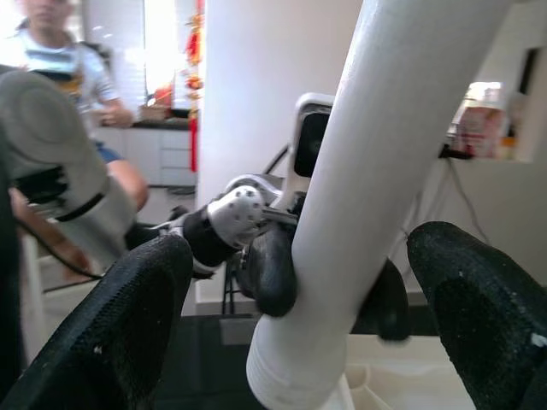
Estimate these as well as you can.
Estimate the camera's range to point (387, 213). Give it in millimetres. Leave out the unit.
113

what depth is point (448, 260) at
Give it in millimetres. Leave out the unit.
81

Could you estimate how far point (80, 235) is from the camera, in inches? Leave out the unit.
12.3

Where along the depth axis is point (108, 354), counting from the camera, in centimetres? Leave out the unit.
6.1

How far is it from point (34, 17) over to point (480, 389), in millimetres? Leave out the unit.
1360

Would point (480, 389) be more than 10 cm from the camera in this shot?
No

